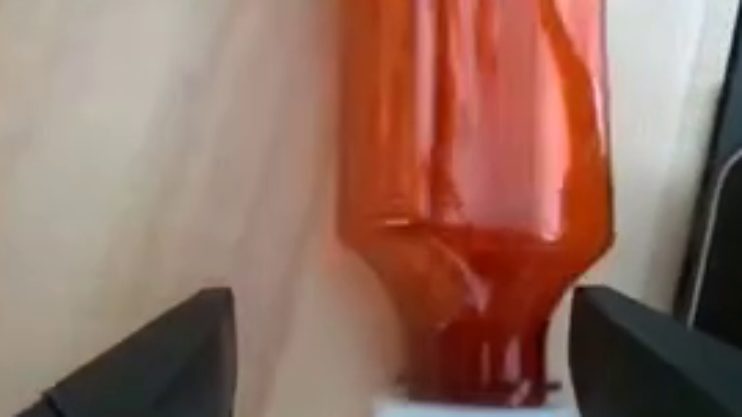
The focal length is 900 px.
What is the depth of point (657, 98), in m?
0.168
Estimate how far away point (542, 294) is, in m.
0.133
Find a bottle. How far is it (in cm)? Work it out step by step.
Location: (478, 103)
Edges: (337, 180), (610, 180)
Size in the image = 610 - 337 = 273 px
Real size ≈ 4.2 cm
Depth = focal length · real size / size in the image = 900 · 4.2 / 273 = 13.8 cm
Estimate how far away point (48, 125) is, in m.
0.148
